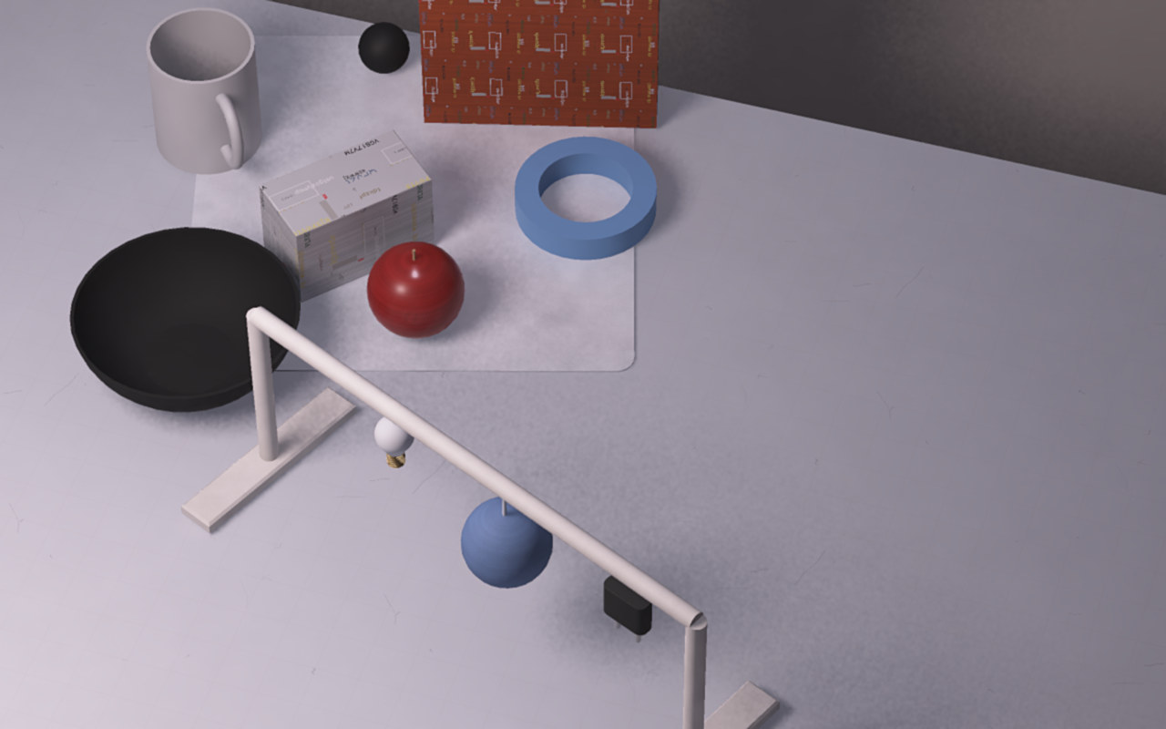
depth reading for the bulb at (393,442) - 10.1 ft
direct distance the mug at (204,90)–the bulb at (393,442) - 1.5 ft
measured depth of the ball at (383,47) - 11.5 ft
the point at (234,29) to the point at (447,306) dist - 1.0 ft
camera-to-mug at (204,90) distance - 11.1 ft
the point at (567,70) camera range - 11.3 ft
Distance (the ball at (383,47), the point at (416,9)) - 1.5 ft
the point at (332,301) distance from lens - 11.0 ft
